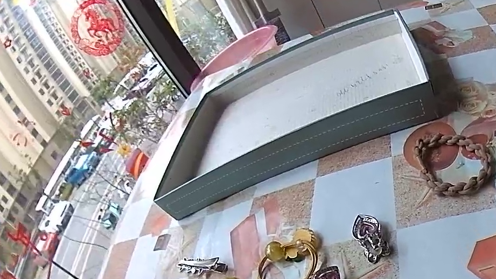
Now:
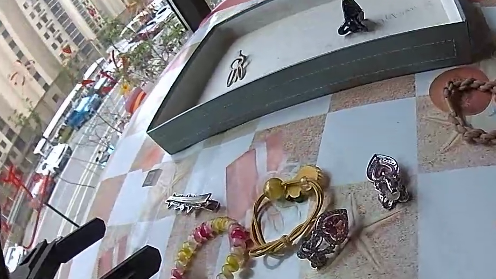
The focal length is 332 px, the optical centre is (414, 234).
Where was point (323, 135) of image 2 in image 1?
[313, 199]
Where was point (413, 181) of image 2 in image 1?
[393, 236]
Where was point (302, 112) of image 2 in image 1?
[293, 178]
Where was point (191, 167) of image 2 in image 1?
[198, 232]
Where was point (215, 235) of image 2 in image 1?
out of view
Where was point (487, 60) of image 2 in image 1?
[454, 112]
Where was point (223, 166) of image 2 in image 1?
[227, 231]
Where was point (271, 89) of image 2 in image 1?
[263, 159]
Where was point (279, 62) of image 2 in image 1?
[269, 129]
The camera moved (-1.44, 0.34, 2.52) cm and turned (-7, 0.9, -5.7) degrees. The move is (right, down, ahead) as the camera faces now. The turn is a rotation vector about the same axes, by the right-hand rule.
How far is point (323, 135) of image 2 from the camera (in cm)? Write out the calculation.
Match in image 1: (313, 199)
Lens distortion: too large to triangulate
Depth ≈ 20.9 cm
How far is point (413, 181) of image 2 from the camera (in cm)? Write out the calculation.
Match in image 1: (393, 236)
Lens distortion: small
Without the rotation = (393, 236) rotated by (7, -0.9, 5.7) degrees = (390, 193)
Disparity in x = 390 − 413 = -23 px
Pixels from centre = 390 − 414 = -24 px
Depth = (focal length × move right − pixels from centre × move ahead) / disparity = (332 × (-1.44) − (-24) × 2.52) / (-23) = (-478.08 − (-60.48)) / (-23) = -417.6 / (-23) = 18.2 cm
